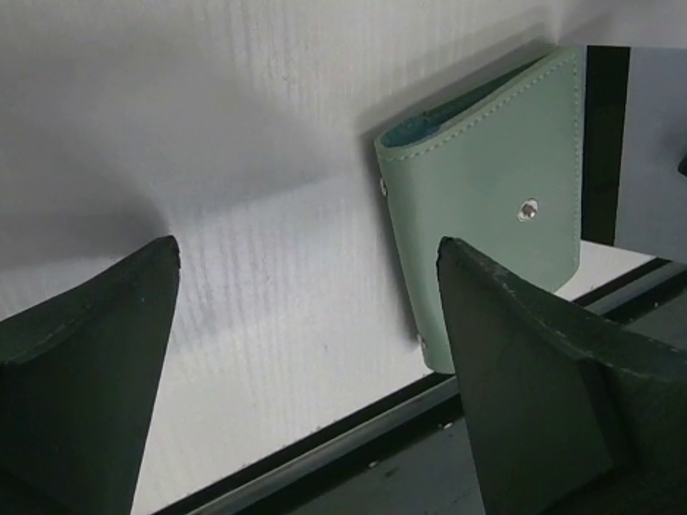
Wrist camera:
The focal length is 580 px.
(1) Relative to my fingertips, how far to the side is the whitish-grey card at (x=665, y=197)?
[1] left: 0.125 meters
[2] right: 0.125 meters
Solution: [2] right: 0.125 meters
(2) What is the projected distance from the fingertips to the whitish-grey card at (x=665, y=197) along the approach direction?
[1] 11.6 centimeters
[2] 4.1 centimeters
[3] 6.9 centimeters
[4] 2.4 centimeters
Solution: [2] 4.1 centimeters
